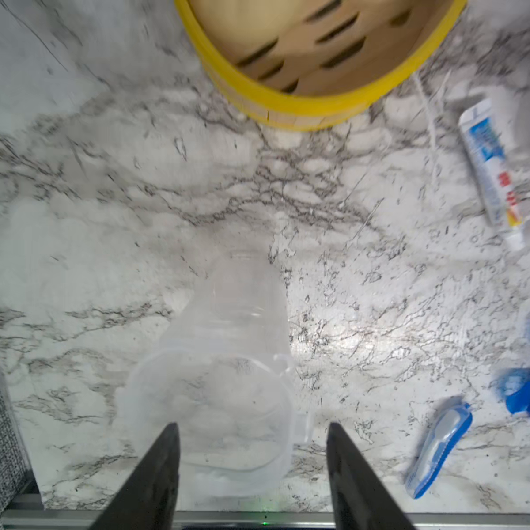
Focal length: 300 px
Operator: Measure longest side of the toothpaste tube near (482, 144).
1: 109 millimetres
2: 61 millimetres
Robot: 1
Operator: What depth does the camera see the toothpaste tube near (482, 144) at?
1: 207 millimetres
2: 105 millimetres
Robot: 1
